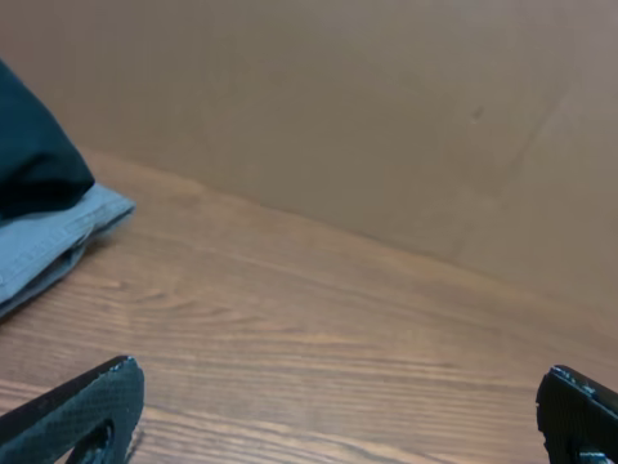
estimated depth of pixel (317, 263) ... 0.558m
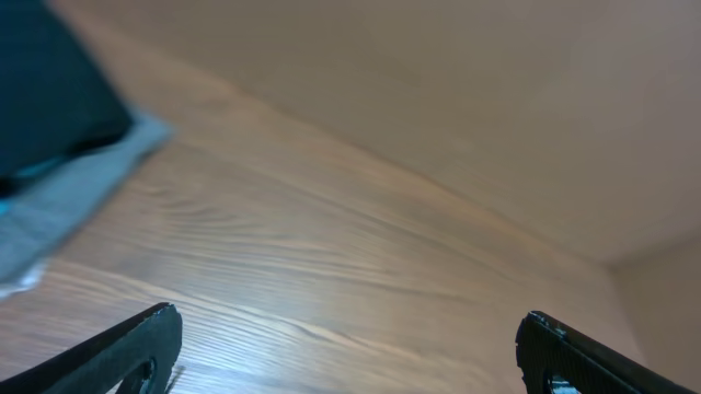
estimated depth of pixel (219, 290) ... 0.433m
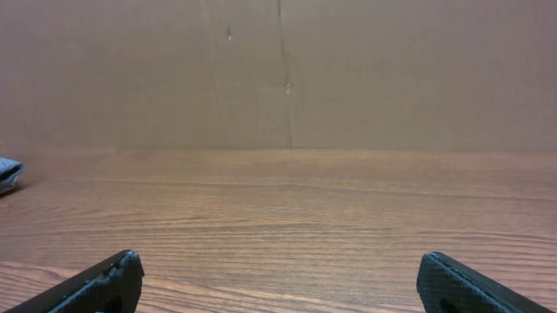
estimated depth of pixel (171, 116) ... 0.666m
